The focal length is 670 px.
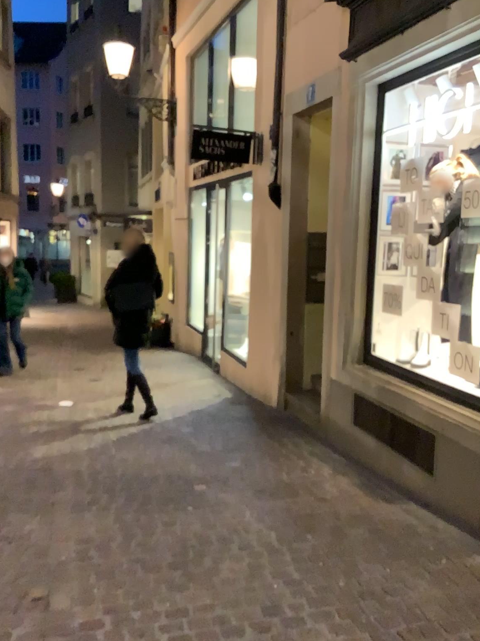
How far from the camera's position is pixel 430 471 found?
3.86 metres

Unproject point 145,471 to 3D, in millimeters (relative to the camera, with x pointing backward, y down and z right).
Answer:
(-4496, 1012, -633)

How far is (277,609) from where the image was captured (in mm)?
2663

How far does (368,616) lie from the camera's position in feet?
8.55

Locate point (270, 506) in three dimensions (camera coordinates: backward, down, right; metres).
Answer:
(-3.84, 1.07, 0.18)

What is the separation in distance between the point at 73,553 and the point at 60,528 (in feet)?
1.11

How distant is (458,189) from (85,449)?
318cm

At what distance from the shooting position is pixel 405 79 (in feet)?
14.2

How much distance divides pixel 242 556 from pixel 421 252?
2.37 m

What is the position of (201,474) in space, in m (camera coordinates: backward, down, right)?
(-4.43, 1.02, -0.25)

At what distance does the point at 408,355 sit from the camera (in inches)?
185

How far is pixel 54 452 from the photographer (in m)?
4.90

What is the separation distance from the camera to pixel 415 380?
440 cm

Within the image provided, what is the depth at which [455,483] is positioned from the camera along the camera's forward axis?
3.59 metres

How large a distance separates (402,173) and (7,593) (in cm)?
338

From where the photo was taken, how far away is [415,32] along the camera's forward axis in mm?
3873
